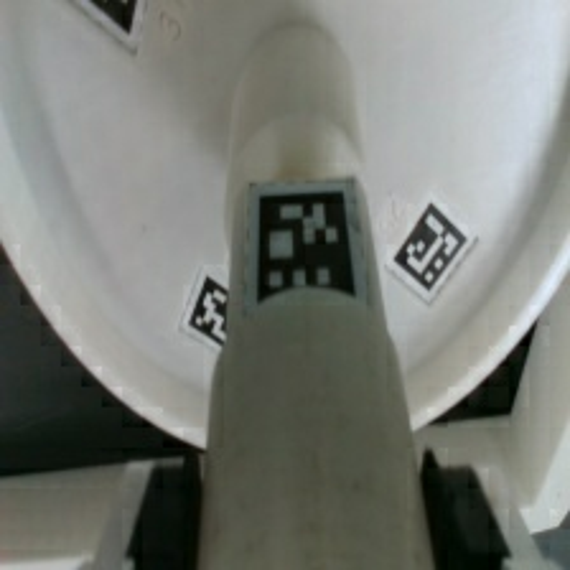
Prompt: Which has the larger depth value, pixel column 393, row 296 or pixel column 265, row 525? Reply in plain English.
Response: Looks like pixel column 393, row 296.

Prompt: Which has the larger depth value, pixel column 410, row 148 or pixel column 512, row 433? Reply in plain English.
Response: Looks like pixel column 512, row 433.

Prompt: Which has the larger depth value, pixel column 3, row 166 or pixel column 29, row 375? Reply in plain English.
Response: Looks like pixel column 29, row 375.

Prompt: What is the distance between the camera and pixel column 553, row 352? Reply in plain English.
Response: 17.4 cm from the camera.

